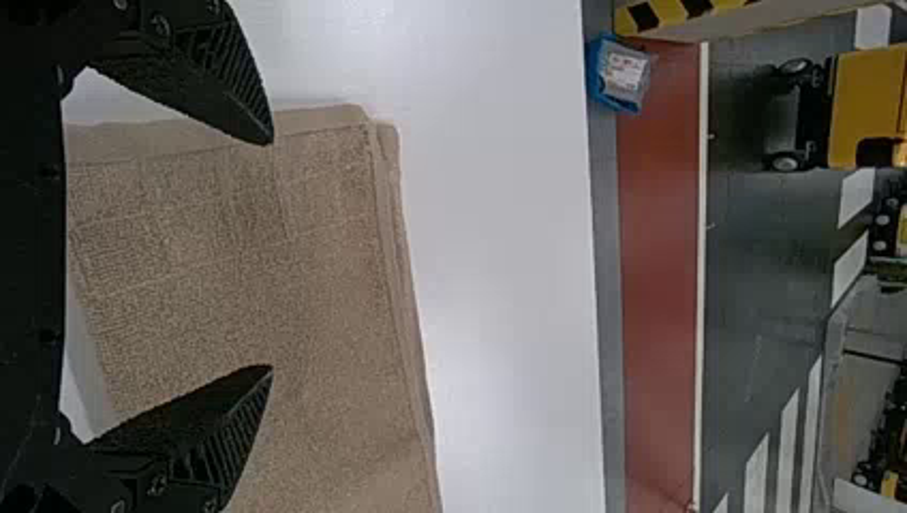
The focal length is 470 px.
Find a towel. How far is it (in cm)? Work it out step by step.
Location: (268, 257)
Edge pixels: (83, 333), (413, 306)
Apparent span = √((413 - 83)² + (333 - 306)²) = 331 px
True span ≈ 17.5 cm
Depth = focal length · true span / apparent span = 470 · 17.5 / 331 = 24.8 cm
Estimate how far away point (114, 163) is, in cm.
19.8
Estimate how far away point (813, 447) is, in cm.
530.1
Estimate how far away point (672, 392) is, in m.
2.706
